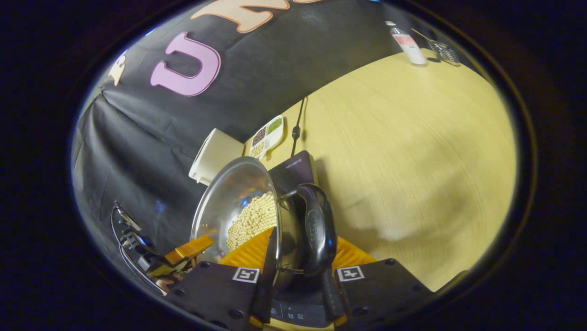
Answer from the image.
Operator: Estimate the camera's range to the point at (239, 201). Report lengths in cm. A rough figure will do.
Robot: 26 cm
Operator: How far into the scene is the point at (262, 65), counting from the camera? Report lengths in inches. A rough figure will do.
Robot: 14 in
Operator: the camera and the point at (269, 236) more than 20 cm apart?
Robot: no
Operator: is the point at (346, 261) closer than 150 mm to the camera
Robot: yes
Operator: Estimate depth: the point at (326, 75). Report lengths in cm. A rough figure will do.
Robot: 41 cm
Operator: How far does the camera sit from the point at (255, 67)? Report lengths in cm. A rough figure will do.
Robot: 37 cm
